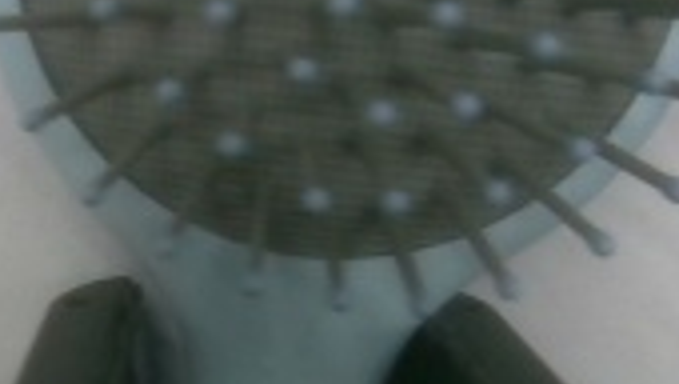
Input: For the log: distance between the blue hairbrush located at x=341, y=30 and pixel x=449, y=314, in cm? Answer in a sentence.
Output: distance from the blue hairbrush located at x=341, y=30 to pixel x=449, y=314 is roughly 3.1 centimeters
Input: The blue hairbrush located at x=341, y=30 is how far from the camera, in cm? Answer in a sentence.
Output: The blue hairbrush located at x=341, y=30 is at a depth of 8.4 centimeters.
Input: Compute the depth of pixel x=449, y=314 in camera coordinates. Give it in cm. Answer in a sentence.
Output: In this image, the depth of pixel x=449, y=314 is roughly 9.2 centimeters.
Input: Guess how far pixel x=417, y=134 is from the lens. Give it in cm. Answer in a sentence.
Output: The estimated depth of pixel x=417, y=134 from the camera is 8.6 centimeters.
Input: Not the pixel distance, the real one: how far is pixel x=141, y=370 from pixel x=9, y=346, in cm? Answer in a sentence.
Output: Measured point to point, pixel x=141, y=370 and pixel x=9, y=346 are 2.7 centimeters apart.
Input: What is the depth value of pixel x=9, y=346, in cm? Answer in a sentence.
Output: The depth of pixel x=9, y=346 is 10.6 centimeters.
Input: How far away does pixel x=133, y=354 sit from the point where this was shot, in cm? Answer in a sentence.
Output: Along the camera's viewing axis, pixel x=133, y=354 is 8.5 centimeters out.
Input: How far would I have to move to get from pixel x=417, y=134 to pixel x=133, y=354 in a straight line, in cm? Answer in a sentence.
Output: The vector from pixel x=417, y=134 to pixel x=133, y=354 has a length of 3.5 centimeters.
